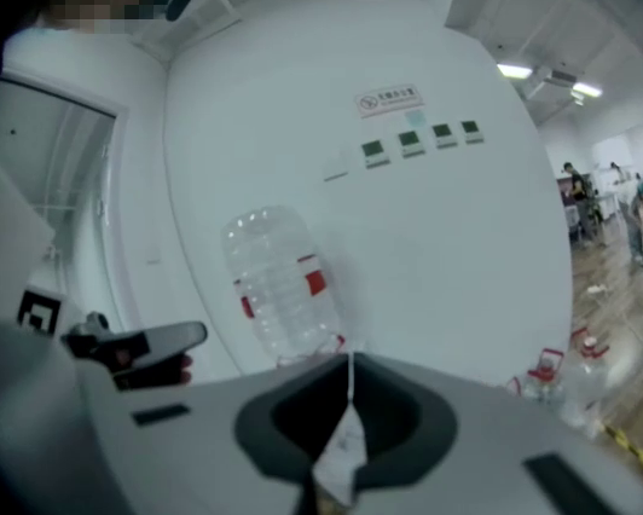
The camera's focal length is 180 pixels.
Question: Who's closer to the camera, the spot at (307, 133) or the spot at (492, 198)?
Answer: The spot at (492, 198)

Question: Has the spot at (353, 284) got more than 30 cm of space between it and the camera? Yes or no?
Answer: Yes

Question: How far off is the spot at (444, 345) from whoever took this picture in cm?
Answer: 53.2 cm

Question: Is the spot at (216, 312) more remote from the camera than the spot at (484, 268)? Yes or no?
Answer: Yes

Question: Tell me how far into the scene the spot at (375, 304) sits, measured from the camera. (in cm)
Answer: 59.5 cm

